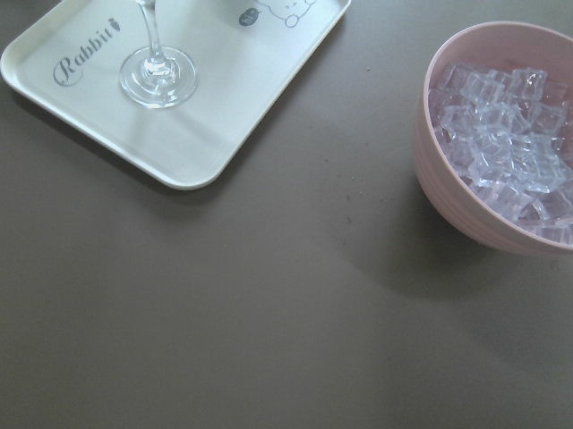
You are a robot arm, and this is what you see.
<question>Distance of pixel [420, 396] from the lens? Measure in inches. Reply in plain English.</question>
<answer>Pixel [420, 396] sits about 13.1 inches away.</answer>
<question>Distance of pixel [507, 231] from the lens? Measure in inches. Reply in plain English.</question>
<answer>Pixel [507, 231] sits about 11.0 inches away.</answer>
<question>Distance of pixel [134, 260] from the lens? Measure in inches. Reply in plain English.</question>
<answer>Pixel [134, 260] sits about 12.2 inches away.</answer>
<question>Distance of pixel [242, 173] from the lens? Measure in inches. Reply in plain English.</question>
<answer>Pixel [242, 173] sits about 13.6 inches away.</answer>
<question>Distance of pixel [153, 290] from the lens? Measure in inches. Reply in plain English.</question>
<answer>Pixel [153, 290] sits about 12.1 inches away.</answer>
<question>Distance of pixel [104, 97] from the lens? Measure in inches. Reply in plain English.</question>
<answer>Pixel [104, 97] sits about 13.4 inches away.</answer>
